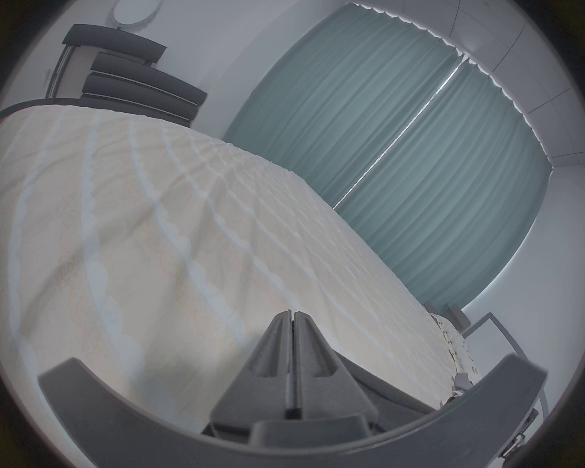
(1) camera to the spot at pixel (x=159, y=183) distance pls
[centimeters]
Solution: 15.5cm
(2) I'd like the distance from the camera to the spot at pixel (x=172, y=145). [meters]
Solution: 0.237m
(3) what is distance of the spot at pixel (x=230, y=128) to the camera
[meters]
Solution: 1.703m
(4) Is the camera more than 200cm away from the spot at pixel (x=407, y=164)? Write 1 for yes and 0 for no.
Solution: 0
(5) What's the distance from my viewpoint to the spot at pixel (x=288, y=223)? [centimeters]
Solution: 33.9cm
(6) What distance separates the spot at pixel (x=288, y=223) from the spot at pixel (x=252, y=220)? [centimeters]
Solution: 10.9cm
